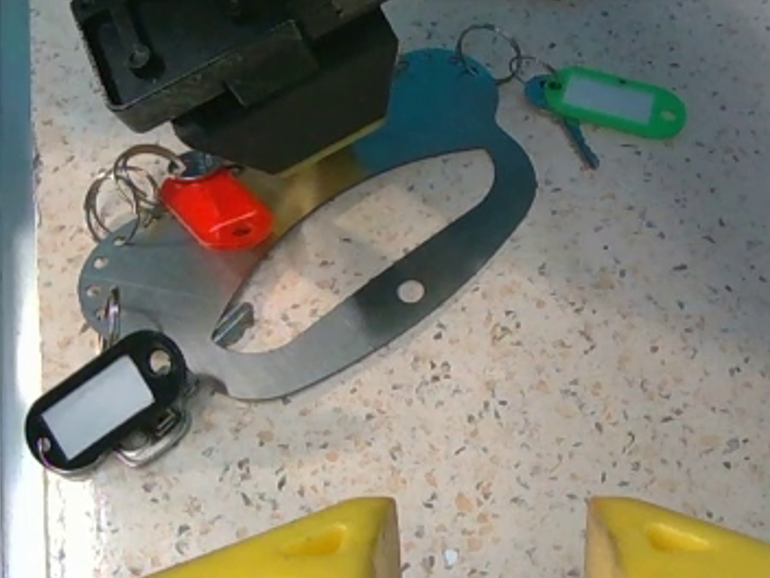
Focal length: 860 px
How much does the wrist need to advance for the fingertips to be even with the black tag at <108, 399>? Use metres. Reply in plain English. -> Only counting the approach direction, the black tag at <108, 399> is forward of the fingertip plane by 0.111 m.
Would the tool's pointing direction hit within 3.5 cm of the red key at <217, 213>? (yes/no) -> no
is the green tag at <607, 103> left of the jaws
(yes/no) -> no
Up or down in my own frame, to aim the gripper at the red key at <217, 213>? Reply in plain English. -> In the tool frame, pointing straight at the red key at <217, 213> requires the gripper to move down.
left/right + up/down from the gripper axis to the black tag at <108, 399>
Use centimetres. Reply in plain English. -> To line the gripper up with the black tag at <108, 399> in its own frame, it should move 9.9 cm to the left and 6.8 cm down.
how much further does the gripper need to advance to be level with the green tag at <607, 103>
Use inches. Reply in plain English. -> Looking down the gripper's axis, the fingertips are behind the green tag at <607, 103> by 8.1 in.
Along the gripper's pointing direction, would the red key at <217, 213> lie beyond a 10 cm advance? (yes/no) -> yes
